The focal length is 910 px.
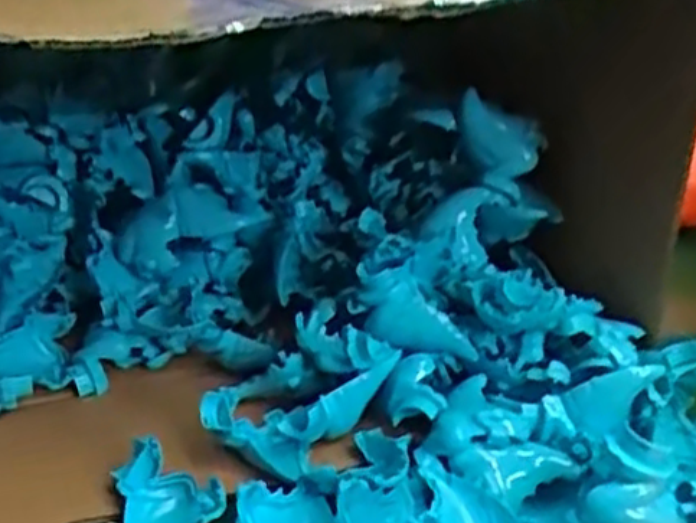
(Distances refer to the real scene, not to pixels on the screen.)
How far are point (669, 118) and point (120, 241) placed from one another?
0.34m

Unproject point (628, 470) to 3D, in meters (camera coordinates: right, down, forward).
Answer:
(0.123, 0.092, 0.411)

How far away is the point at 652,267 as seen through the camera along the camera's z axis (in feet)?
1.75

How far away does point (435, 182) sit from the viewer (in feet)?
2.07

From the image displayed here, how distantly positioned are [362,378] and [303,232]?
15.8 centimetres

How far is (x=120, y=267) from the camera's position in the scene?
0.59m

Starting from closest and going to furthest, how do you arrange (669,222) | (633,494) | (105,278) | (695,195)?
1. (633,494)
2. (669,222)
3. (105,278)
4. (695,195)

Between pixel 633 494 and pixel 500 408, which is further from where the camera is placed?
pixel 500 408

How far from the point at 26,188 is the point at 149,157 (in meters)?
0.09

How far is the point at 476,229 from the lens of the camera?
591 mm

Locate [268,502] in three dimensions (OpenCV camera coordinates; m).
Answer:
(-0.038, 0.118, 0.436)

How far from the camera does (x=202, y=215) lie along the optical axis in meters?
0.60

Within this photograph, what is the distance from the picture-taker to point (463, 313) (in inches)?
21.13

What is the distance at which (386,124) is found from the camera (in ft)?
2.15

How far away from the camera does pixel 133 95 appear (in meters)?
0.68

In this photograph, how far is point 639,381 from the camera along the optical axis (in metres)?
0.48

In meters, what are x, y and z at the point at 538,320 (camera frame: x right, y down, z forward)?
(0.100, 0.032, 0.496)

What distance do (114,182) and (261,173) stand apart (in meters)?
0.10

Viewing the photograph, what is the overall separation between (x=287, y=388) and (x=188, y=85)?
29.5 cm

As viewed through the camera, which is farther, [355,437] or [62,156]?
[62,156]

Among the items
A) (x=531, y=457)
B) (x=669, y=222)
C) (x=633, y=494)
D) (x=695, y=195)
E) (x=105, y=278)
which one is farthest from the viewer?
(x=695, y=195)

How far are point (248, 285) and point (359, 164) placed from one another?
130 mm

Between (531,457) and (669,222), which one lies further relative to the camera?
(669,222)
